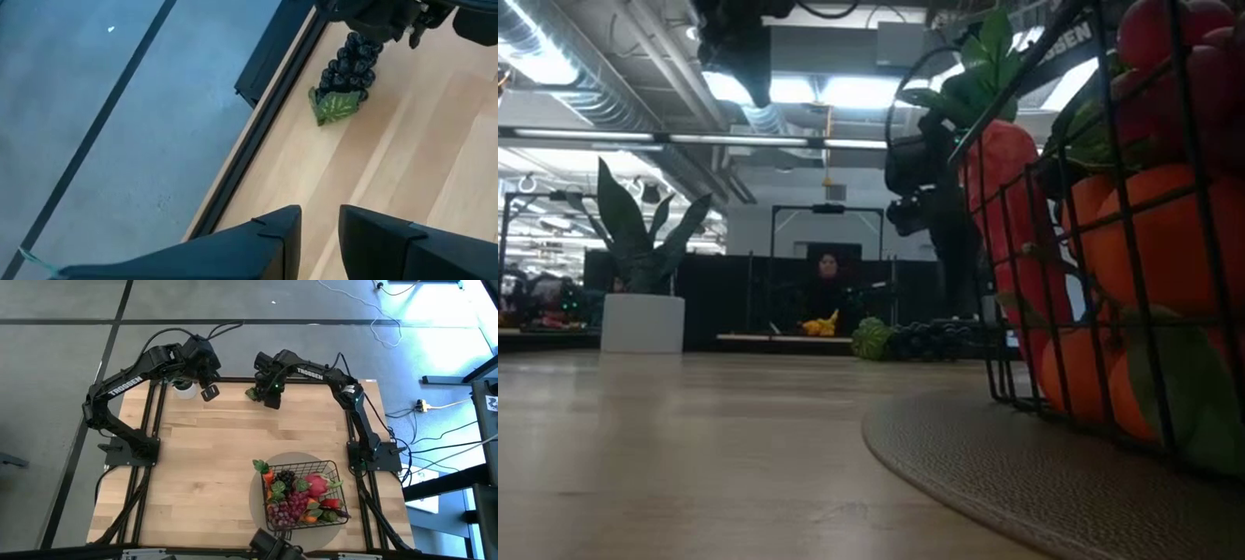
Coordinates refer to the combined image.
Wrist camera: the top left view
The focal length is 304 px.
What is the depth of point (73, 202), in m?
1.431
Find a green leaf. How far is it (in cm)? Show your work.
Pixel: (333, 107)
Edges: (311, 105), (358, 108)
Size in pixels = sqrt((358 - 311)^2 + (108 - 105)^2) = 47 px
Real size ≈ 6.1 cm
Depth = focal length * real size / size in pixels = 304 * 6.1 / 47 = 39.5 cm
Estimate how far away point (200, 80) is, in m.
1.430
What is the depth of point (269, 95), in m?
0.435
